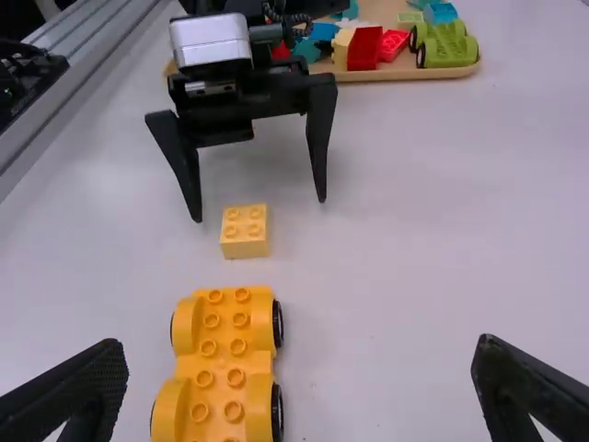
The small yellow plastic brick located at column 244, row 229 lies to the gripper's left.
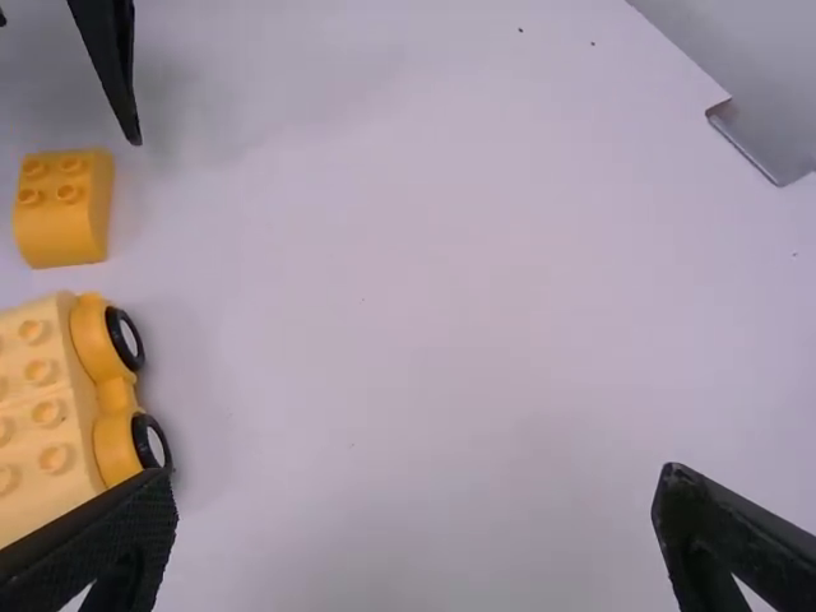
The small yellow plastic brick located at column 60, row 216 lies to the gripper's left.
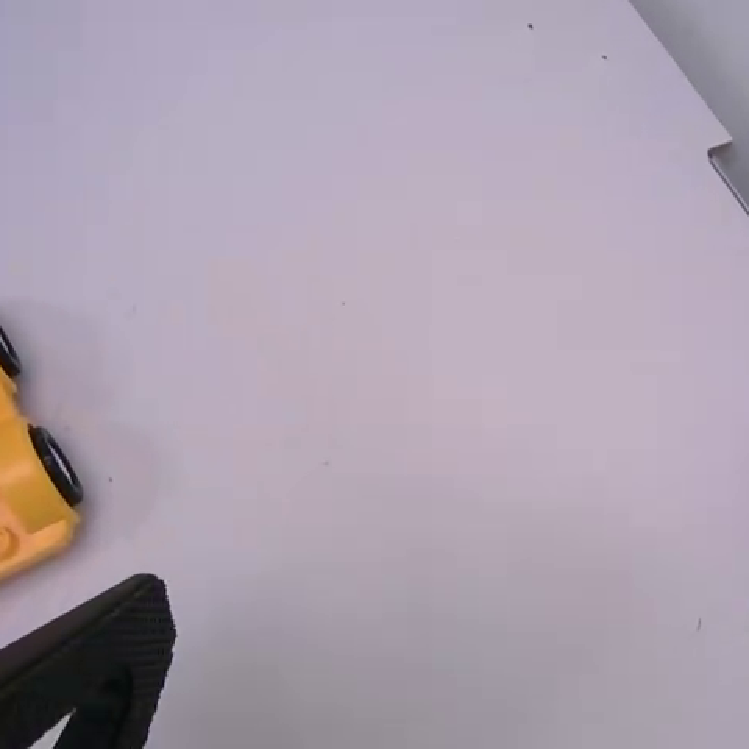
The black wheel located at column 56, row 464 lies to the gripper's left.
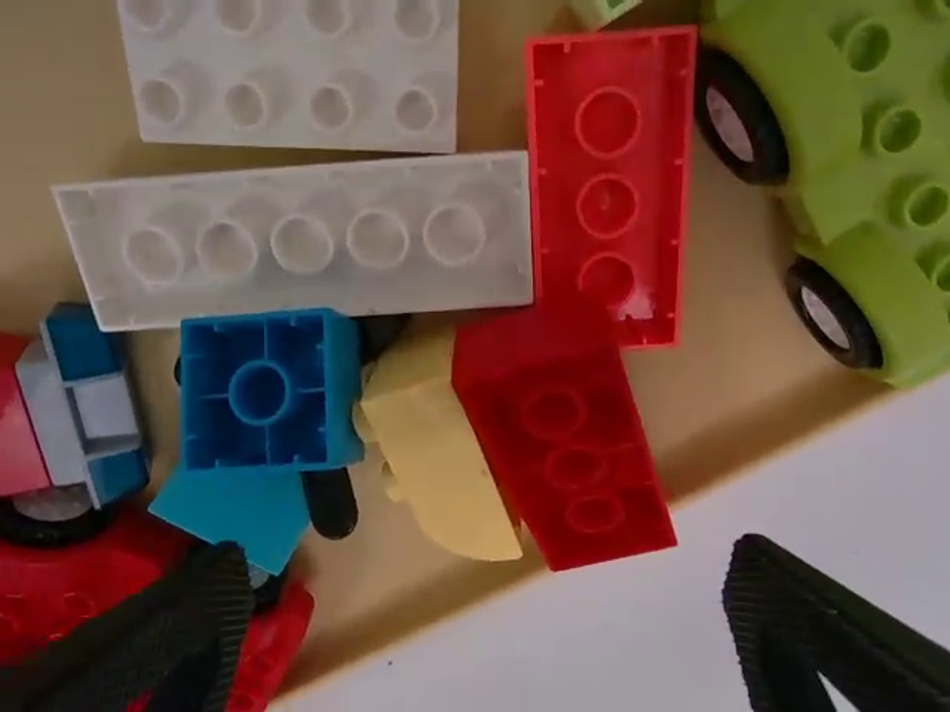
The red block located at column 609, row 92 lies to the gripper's right.
